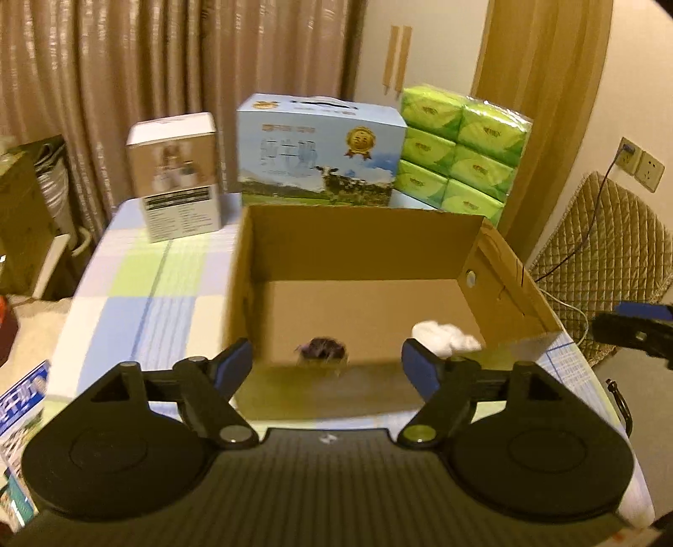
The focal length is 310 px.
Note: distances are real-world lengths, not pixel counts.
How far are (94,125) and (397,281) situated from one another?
139.0cm

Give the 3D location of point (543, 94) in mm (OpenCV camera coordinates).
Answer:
(541, -437, 561)

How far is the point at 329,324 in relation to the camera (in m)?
0.40

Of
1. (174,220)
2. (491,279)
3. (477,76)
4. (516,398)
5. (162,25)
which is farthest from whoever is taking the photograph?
(162,25)

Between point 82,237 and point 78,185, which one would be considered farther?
point 82,237

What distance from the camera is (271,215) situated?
36.6 cm

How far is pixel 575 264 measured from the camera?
2.348 feet

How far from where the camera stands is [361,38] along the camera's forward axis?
3.433ft

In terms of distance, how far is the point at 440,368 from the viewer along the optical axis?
99 mm

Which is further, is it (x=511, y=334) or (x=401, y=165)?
(x=401, y=165)

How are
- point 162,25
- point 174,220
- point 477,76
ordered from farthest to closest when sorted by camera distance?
1. point 162,25
2. point 477,76
3. point 174,220

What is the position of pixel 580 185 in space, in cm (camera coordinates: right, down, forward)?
(74.0, -24.4, 67.7)

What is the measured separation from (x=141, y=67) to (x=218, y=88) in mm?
364

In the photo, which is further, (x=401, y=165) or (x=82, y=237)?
(x=82, y=237)

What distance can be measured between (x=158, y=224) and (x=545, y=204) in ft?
3.49

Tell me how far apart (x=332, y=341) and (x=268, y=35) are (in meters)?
1.19

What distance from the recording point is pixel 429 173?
0.61 m

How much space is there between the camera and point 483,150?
51.2cm

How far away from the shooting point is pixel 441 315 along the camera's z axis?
16.80 inches

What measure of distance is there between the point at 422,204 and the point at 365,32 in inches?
34.50

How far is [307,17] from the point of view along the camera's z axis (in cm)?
98.8

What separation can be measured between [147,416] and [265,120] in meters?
0.47

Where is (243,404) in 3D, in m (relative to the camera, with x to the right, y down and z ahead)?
(-0.077, 0.123, 0.258)
